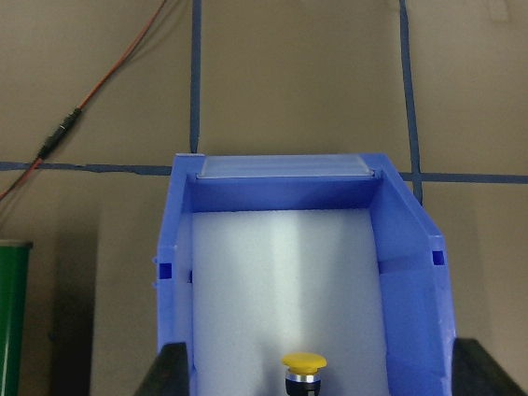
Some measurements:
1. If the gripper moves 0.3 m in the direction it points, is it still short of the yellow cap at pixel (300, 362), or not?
nope
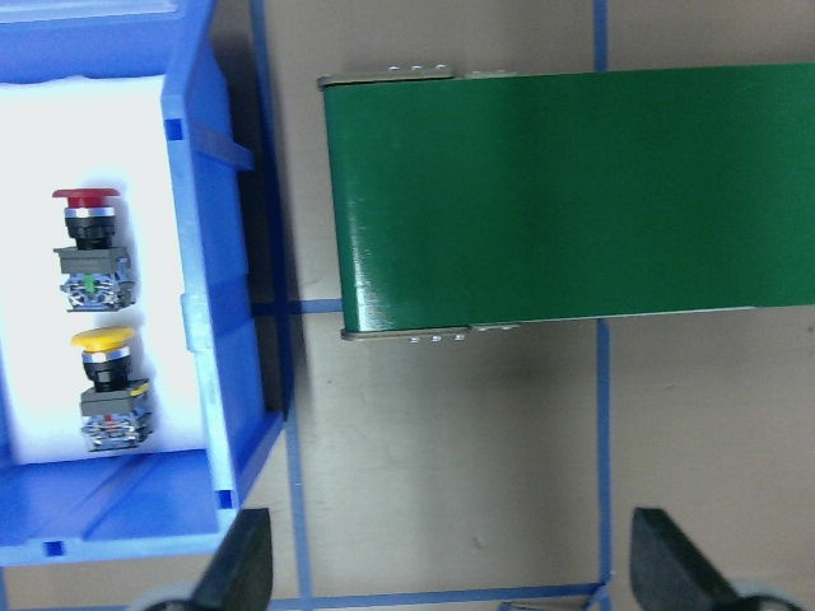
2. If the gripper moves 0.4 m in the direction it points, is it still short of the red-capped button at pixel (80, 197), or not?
nope
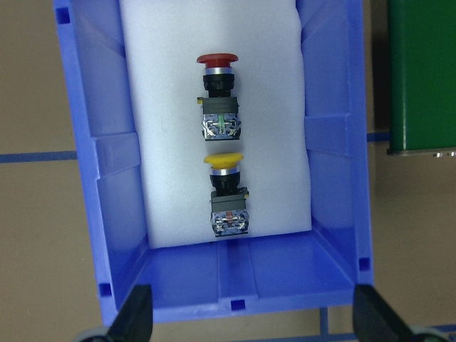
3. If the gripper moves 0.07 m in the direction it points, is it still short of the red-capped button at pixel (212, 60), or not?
yep
